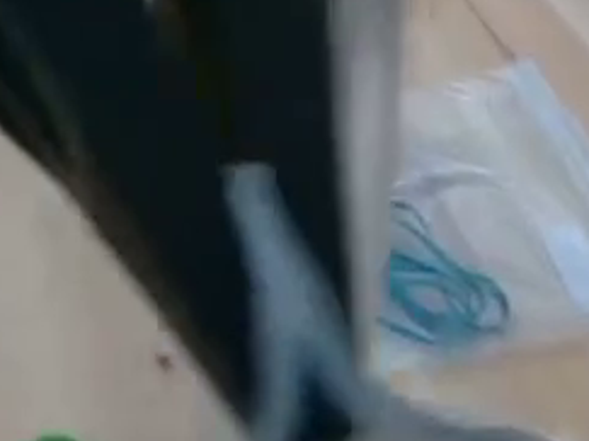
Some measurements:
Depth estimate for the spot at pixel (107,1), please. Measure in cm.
7.2 cm
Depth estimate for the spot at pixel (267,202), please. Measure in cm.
7.0 cm
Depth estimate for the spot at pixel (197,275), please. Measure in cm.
6.9 cm
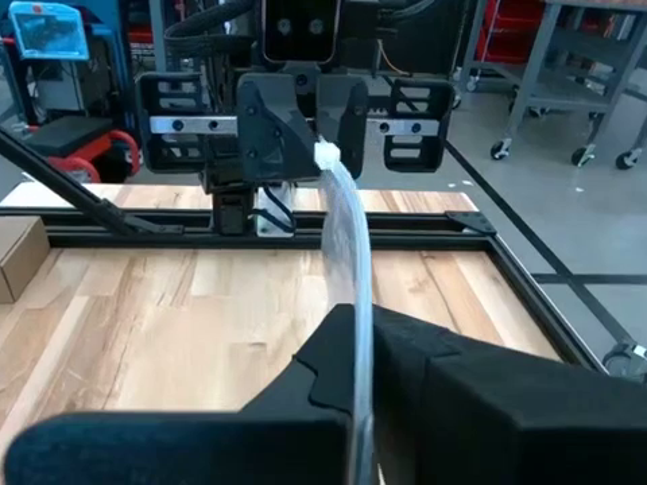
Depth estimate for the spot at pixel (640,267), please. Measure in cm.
198.3 cm
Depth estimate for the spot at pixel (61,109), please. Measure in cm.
233.1 cm
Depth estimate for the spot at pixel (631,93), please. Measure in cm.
293.7 cm
